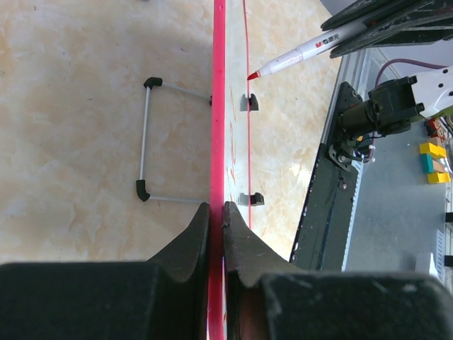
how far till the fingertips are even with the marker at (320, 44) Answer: 97 millimetres
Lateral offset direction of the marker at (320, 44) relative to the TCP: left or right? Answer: right
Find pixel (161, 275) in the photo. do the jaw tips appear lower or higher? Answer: higher
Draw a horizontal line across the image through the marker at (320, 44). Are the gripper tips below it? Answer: yes
